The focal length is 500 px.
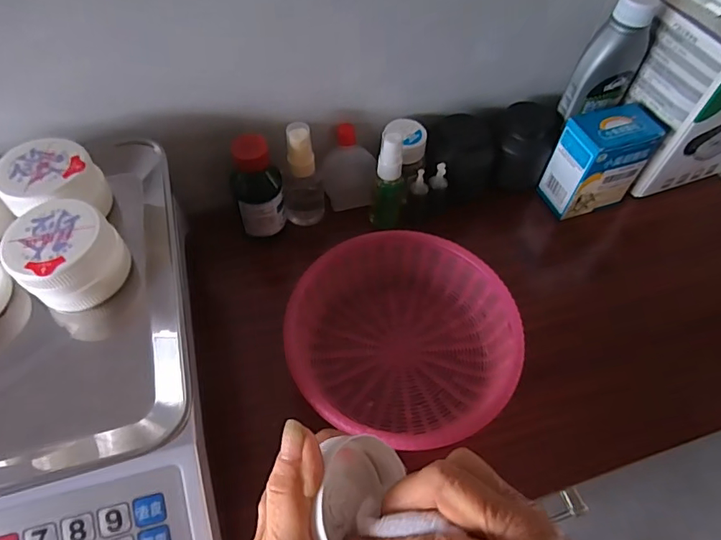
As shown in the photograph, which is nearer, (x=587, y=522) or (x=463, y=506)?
(x=463, y=506)

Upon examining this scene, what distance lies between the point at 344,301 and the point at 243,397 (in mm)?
152

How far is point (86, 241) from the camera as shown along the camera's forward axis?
287 mm

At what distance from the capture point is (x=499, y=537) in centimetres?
20.5

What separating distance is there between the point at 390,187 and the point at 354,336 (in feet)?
0.433

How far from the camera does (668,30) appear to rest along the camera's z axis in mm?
416

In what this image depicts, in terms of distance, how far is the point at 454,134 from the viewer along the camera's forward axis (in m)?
0.454

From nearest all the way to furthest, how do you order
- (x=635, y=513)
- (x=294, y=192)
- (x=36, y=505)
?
(x=36, y=505), (x=294, y=192), (x=635, y=513)

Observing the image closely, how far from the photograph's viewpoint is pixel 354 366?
0.391m

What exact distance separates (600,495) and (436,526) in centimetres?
130.2

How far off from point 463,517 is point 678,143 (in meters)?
0.405

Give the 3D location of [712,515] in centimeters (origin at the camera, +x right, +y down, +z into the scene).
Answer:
(87.8, 61.3, 123.9)

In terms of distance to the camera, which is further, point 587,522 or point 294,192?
point 587,522

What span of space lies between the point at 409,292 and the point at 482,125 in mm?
171

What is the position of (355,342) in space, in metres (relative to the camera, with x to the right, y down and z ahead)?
(-0.004, 0.058, 0.402)

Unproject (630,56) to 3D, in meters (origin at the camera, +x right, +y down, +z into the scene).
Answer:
(0.231, -0.183, 0.426)

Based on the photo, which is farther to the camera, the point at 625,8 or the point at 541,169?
the point at 541,169

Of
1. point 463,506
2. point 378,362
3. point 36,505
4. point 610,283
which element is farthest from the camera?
point 610,283

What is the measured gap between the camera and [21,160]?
320 millimetres

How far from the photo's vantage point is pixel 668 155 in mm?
460

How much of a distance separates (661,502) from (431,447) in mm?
1232

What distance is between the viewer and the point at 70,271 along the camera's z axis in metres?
0.281

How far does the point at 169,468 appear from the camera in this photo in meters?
0.276
